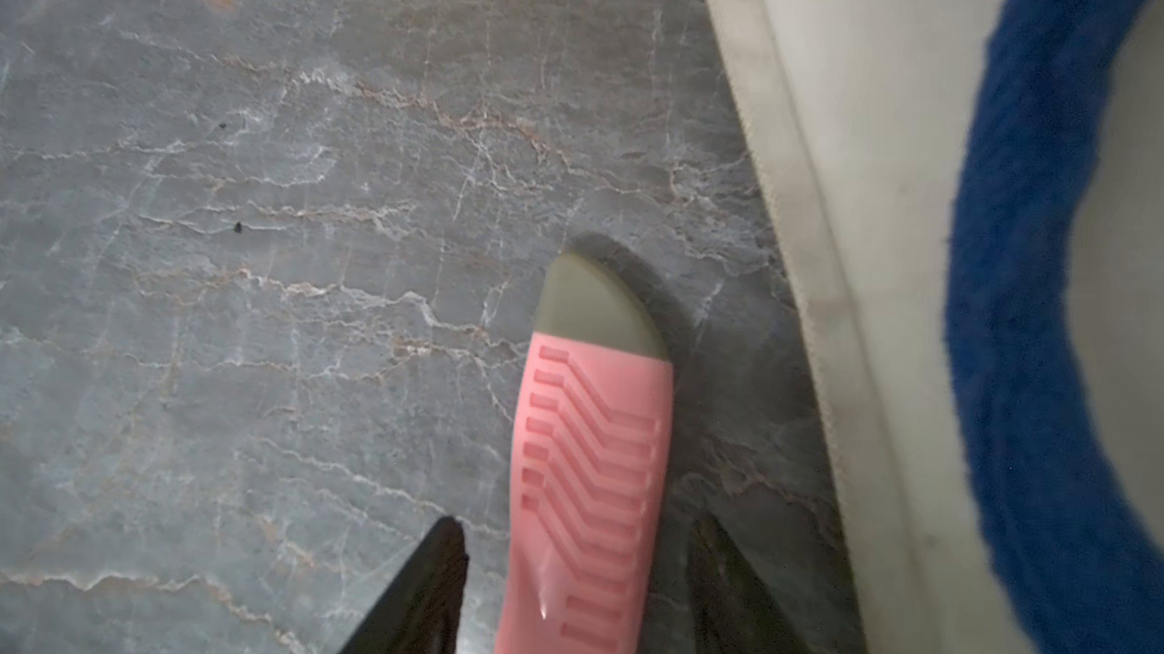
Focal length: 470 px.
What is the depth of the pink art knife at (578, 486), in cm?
10.1
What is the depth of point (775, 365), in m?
0.11
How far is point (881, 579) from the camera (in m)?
0.10
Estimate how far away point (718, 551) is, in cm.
8.1
